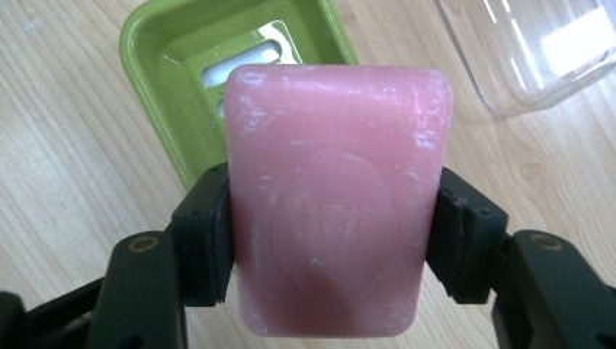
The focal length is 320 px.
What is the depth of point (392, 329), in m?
0.080
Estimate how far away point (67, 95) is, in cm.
15.8
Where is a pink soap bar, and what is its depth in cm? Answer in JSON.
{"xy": [336, 128], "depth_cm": 6.1}
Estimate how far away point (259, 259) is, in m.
0.074
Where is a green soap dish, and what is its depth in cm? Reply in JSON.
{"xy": [189, 39], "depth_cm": 14.8}
